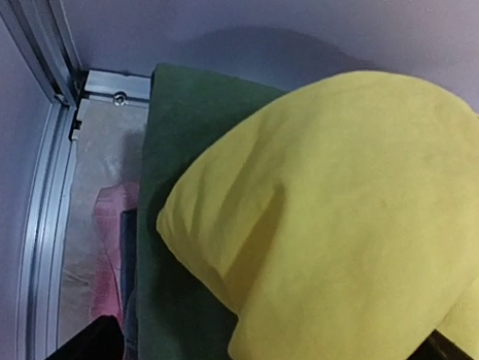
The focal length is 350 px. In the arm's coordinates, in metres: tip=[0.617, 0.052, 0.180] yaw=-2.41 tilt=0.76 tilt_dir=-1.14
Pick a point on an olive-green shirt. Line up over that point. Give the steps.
Olive-green shirt: pixel (177, 314)
Where the gripper would land: (259, 341)
Error right in the picture ≈ -0.021 m
Error up in the picture ≈ -0.001 m
Picture right, in the arm's axes = (cos(yaw), sin(yaw)) = (cos(-2.41), sin(-2.41)) = (-0.744, -0.668)
Picture up, in the arm's axes = (-sin(yaw), cos(yaw)) = (0.668, -0.744)
Move = error right · picture right + error up · picture up = -0.021 · (-0.744, -0.668) + (-0.001) · (0.668, -0.744) = (0.015, 0.015) m
Target = tip + move = (0.617, 0.052) + (0.015, 0.015) = (0.632, 0.067) m
Distance to move = √(0.015² + 0.015²) = 0.021 m
Already lined up (within 0.02 m)? 0.021 ≥ 0.02, so no
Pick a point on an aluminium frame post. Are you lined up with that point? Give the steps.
Aluminium frame post: pixel (24, 20)
Where the gripper would land: (259, 341)
Error right in the picture ≈ -0.136 m
Error up in the picture ≈ 0.164 m
Picture right, in the arm's axes = (cos(yaw), sin(yaw)) = (cos(-2.41), sin(-2.41)) = (-0.744, -0.668)
Picture up, in the arm's axes = (-sin(yaw), cos(yaw)) = (0.668, -0.744)
Move = error right · picture right + error up · picture up = -0.136 · (-0.744, -0.668) + 0.164 · (0.668, -0.744) = (0.211, -0.031) m
Target = tip + move = (0.617, 0.052) + (0.211, -0.031) = (0.828, 0.021) m
Distance to move = √(0.211² + (-0.031)²) = 0.213 m
Lined up (within 0.02 m)? 0.213 ≥ 0.02, so no
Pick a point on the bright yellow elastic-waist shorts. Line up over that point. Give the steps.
Bright yellow elastic-waist shorts: pixel (363, 228)
Where the gripper would land: (259, 341)
Error right in the picture ≈ 0.020 m
Error up in the picture ≈ 0.032 m
Picture right, in the arm's axes = (cos(yaw), sin(yaw)) = (cos(-2.41), sin(-2.41)) = (-0.744, -0.668)
Picture up, in the arm's axes = (-sin(yaw), cos(yaw)) = (0.668, -0.744)
Move = error right · picture right + error up · picture up = 0.020 · (-0.744, -0.668) + 0.032 · (0.668, -0.744) = (0.006, -0.037) m
Target = tip + move = (0.617, 0.052) + (0.006, -0.037) = (0.623, 0.015) m
Distance to move = √(0.006² + (-0.037)²) = 0.037 m
Already lined up (within 0.02 m)? 0.037 ≥ 0.02, so no
